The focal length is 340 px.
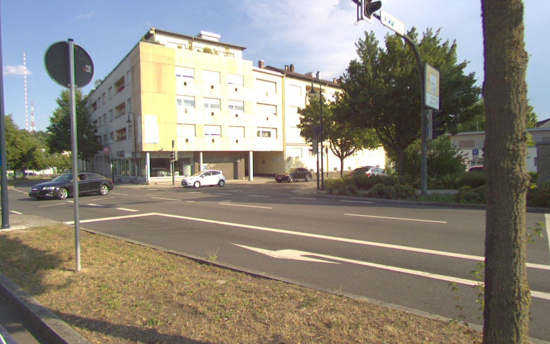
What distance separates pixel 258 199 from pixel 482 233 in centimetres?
1101

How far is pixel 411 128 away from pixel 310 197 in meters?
6.63

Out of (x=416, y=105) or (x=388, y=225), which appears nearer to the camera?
(x=388, y=225)

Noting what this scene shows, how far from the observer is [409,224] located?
8976mm

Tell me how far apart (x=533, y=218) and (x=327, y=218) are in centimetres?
559

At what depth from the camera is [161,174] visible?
35484 mm

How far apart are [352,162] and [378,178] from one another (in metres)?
35.8

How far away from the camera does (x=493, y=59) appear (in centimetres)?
182

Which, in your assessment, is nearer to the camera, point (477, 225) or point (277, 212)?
point (477, 225)

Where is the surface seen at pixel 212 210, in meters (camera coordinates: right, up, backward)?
(-2.32, -1.38, -12.60)

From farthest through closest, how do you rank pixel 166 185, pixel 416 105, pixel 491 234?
pixel 166 185 > pixel 416 105 > pixel 491 234

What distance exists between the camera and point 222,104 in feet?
119

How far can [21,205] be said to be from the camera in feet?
51.9

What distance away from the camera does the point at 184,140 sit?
111ft

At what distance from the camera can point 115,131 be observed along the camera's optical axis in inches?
1613

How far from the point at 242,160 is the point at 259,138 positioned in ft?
10.6

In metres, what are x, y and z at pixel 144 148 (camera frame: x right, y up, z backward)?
(-12.20, 2.14, -31.47)

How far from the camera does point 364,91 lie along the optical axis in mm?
17975

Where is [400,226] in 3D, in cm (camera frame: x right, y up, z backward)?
(312, -131, -862)

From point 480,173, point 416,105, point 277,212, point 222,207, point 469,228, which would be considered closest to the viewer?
point 469,228

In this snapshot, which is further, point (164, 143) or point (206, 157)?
point (206, 157)

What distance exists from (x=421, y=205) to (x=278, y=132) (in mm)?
30360

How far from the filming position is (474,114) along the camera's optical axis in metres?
17.5
